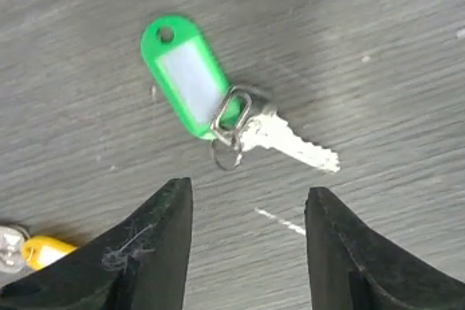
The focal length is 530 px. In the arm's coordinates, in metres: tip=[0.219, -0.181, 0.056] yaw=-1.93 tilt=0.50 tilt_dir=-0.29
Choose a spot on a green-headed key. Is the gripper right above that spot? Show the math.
Green-headed key: pixel (184, 67)
Where the gripper would land: (253, 127)
Error right in the picture ~ -0.026 m
Error up in the picture ~ 0.022 m
Picture right, in the arm's axes = (cos(yaw), sin(yaw)) = (cos(-1.93), sin(-1.93)) = (-0.352, -0.936)
Picture up, in the arm's axes = (-sin(yaw), cos(yaw)) = (0.936, -0.352)
Move = error right * picture right + error up * picture up = -0.026 * (-0.352, -0.936) + 0.022 * (0.936, -0.352) = (0.030, 0.017) m
Goal = tip + move = (0.219, -0.181) + (0.030, 0.017) = (0.249, -0.164) m
Distance to move = sqrt(0.030**2 + 0.017**2) = 0.034 m
Lined up (within 0.02 m)? 0.034 >= 0.02, so no
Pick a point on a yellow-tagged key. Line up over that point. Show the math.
Yellow-tagged key: pixel (42, 251)
Where the gripper would land: (253, 127)
Error right in the picture ~ -0.085 m
Error up in the picture ~ -0.054 m
Picture right, in the arm's axes = (cos(yaw), sin(yaw)) = (cos(-1.93), sin(-1.93)) = (-0.352, -0.936)
Picture up, in the arm's axes = (-sin(yaw), cos(yaw)) = (0.936, -0.352)
Move = error right * picture right + error up * picture up = -0.085 * (-0.352, -0.936) + (-0.054) * (0.936, -0.352) = (-0.021, 0.099) m
Goal = tip + move = (0.219, -0.181) + (-0.021, 0.099) = (0.198, -0.082) m
Distance to move = sqrt((-0.021)**2 + 0.099**2) = 0.101 m
Lined up before moving (within 0.02 m)? 0.101 >= 0.02, so no
